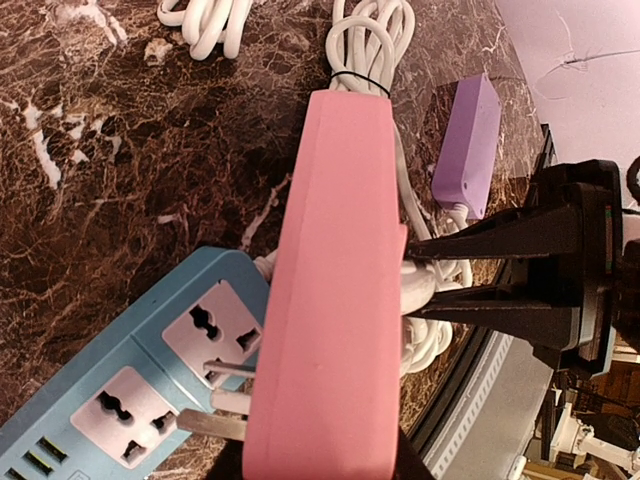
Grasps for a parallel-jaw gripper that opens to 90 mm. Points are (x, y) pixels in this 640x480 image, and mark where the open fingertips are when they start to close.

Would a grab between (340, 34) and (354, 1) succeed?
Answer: No

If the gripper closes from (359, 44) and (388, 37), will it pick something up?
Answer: Yes

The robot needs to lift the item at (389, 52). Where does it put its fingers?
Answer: [[362, 57], [396, 49]]

